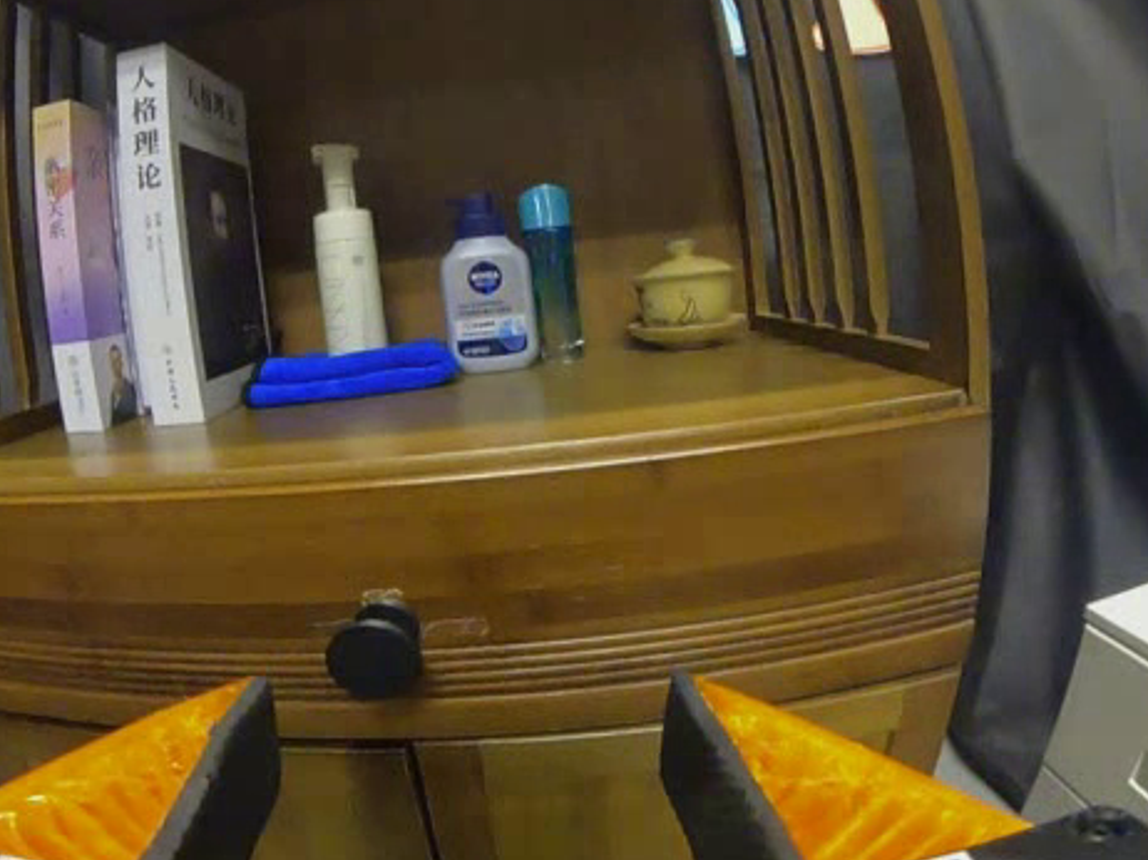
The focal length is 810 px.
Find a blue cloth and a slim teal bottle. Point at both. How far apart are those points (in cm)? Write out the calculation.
Blue cloth: at (416, 366), depth ≈ 51.7 cm
Slim teal bottle: at (547, 217), depth ≈ 56.5 cm
Difference in the image plane ≈ 15.0 cm
Depth difference = 56.5 - 51.7 = 4.8 cm
Distance = √(difference in the image plane² + depth difference²) = √(15.0² + 4.8²) = 15.7 cm
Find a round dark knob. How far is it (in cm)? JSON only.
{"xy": [371, 652], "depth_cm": 29.9}
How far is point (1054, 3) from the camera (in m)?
0.859
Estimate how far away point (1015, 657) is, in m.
0.878
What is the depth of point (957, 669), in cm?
31.8
